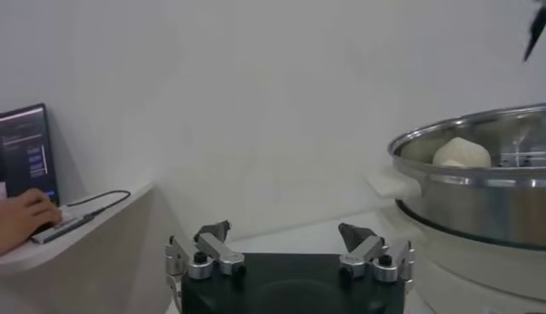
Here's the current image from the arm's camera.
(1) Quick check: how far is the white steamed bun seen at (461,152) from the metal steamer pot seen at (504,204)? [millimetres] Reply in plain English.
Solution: The white steamed bun seen at (461,152) and the metal steamer pot seen at (504,204) sit about 194 millimetres from each other.
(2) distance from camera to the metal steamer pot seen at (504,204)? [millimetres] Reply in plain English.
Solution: The camera is separated from the metal steamer pot seen at (504,204) by 233 millimetres.
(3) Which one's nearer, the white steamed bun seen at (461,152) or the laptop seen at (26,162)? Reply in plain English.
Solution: When the white steamed bun seen at (461,152) and the laptop seen at (26,162) are compared by distance to the camera, the closer is the white steamed bun.
